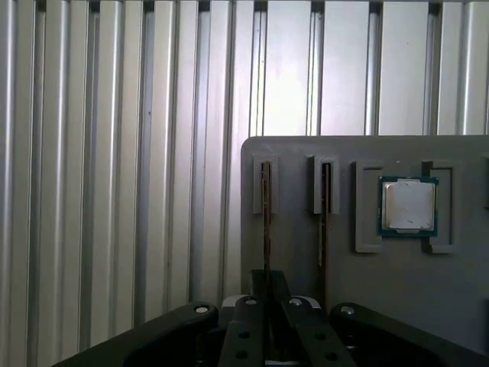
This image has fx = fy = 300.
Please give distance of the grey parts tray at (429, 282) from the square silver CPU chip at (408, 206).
Roughly 56 mm in a straight line.

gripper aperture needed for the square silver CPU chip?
34 mm

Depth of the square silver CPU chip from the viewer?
Around 185 mm.

